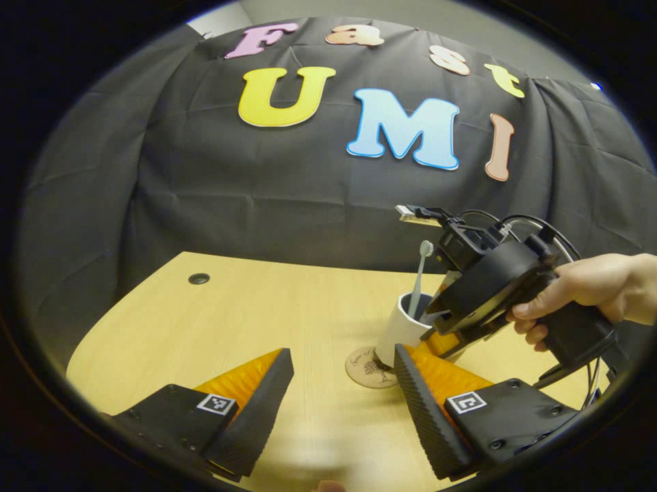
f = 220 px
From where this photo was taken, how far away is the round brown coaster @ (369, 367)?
30.7cm
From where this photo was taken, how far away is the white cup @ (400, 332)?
26.0cm
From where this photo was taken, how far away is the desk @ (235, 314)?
41.2cm
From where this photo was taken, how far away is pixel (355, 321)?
44.4cm
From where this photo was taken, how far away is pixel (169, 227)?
73.0cm
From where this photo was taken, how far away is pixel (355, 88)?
60.5cm
